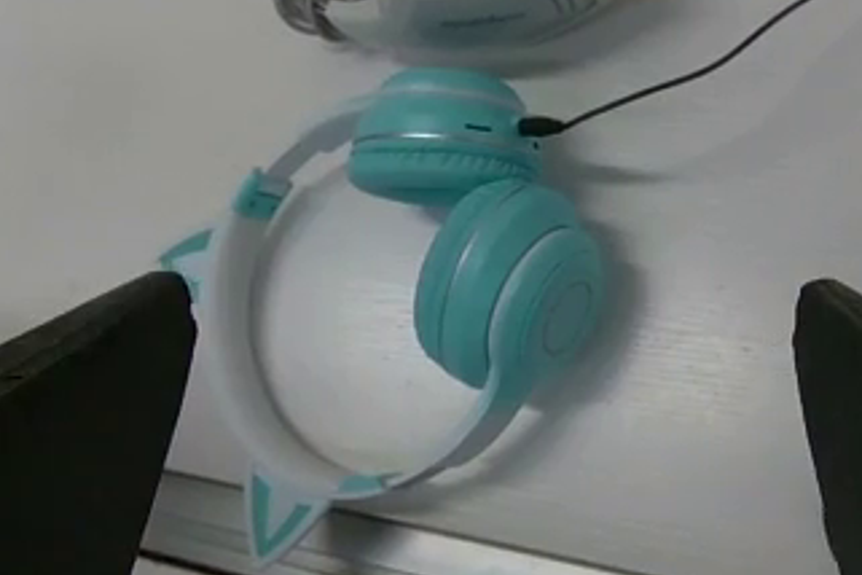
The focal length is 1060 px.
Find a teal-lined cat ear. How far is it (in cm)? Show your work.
Pixel: (280, 517)
Edges: (257, 562), (289, 490)
Apparent size = sqrt((289 - 257)^2 + (562 - 490)^2) = 79 px
Real size: about 3.4 cm
Distance from the camera = focal length * real size / apparent size = 1060 * 3.4 / 79 = 45.6 cm
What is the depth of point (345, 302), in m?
0.520
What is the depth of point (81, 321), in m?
0.120
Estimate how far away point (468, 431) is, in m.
0.430
